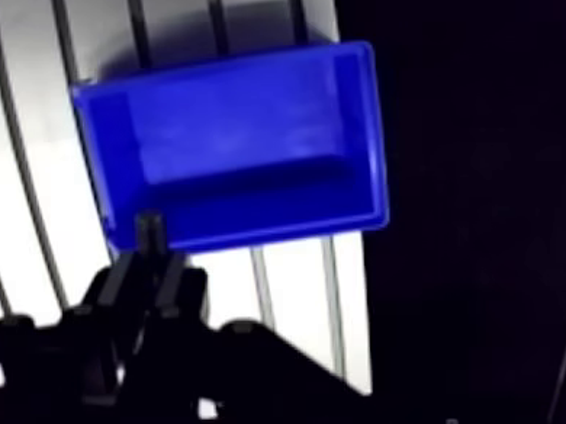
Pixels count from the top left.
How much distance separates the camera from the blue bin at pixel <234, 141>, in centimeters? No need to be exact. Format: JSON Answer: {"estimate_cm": 36}
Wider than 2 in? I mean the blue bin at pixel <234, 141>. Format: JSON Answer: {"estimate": true}
